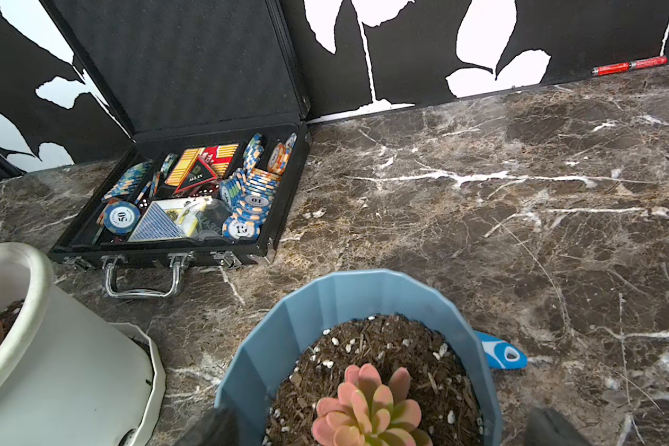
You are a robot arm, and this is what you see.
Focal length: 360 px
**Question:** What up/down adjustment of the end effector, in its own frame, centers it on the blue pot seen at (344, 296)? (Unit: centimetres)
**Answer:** 5.0 centimetres down

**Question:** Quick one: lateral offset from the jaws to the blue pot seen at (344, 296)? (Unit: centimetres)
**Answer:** 2.1 centimetres left

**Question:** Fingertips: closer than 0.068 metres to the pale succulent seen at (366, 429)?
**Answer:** No

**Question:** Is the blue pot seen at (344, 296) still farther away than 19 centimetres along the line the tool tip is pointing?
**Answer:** No

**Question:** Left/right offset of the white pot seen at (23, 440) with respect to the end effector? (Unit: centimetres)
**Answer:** 22.6 centimetres left

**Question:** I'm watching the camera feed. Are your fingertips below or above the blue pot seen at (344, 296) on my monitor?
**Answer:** Below

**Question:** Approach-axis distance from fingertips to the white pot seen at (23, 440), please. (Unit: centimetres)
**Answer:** 7.9 centimetres

